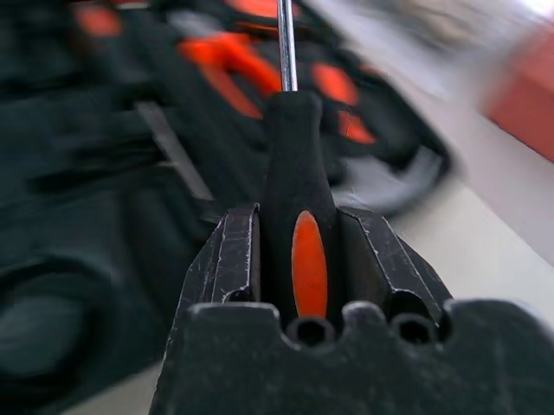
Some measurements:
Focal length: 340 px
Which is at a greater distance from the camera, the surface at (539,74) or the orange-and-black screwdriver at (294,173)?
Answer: the surface at (539,74)
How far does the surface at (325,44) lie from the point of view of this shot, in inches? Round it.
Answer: ~11in
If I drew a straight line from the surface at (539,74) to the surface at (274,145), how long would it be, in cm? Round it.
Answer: ~31cm
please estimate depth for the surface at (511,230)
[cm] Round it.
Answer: ~25cm
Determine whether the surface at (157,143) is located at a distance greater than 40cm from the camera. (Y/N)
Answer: N
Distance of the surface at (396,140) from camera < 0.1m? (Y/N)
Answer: N
